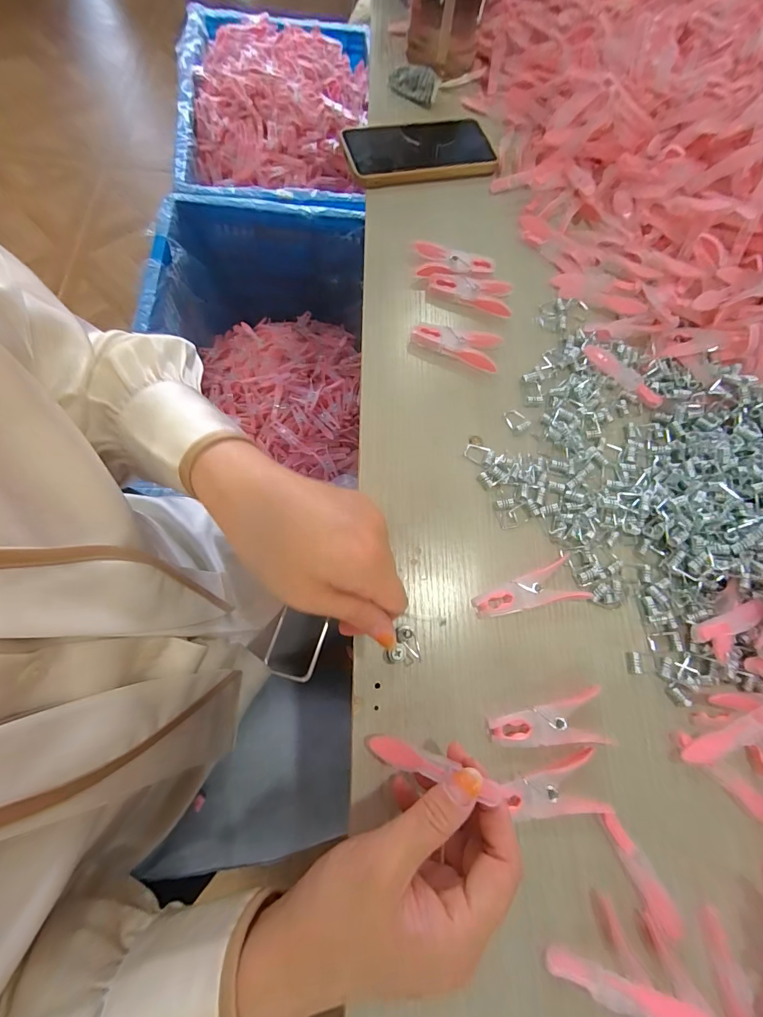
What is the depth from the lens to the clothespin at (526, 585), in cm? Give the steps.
Edge pixels: (475, 612), (589, 592)
True size parallel to the image plane ≈ 8.3 cm
Apparent size = √((589 − 475)² + (612 − 592)²) = 116 px
Focal length ≈ 400 px
Distance from the camera = focal length × true size ÷ apparent size = 400 × 8.3 ÷ 116 = 28.6 cm
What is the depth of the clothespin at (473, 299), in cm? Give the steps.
Edge pixels: (425, 288), (509, 308)
True size parallel to the image plane ≈ 8.0 cm
Apparent size = √((509 − 425)² + (308 − 288)²) = 86 px
Distance from the camera = focal length × true size ÷ apparent size = 400 × 8.0 ÷ 86 = 37.2 cm
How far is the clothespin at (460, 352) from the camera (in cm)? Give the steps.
Edge pixels: (410, 342), (493, 361)
True size parallel to the image plane ≈ 7.4 cm
Apparent size = √((493 − 410)² + (361 − 342)²) = 85 px
Distance from the camera = focal length × true size ÷ apparent size = 400 × 7.4 ÷ 85 = 34.8 cm
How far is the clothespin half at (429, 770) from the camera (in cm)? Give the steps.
Edge pixels: (366, 742), (503, 797)
True size parallel to the image plane ≈ 8.1 cm
Apparent size = √((503 − 366)² + (797 − 742)²) = 148 px
Distance from the camera = focal length × true size ÷ apparent size = 400 × 8.1 ÷ 148 = 21.9 cm
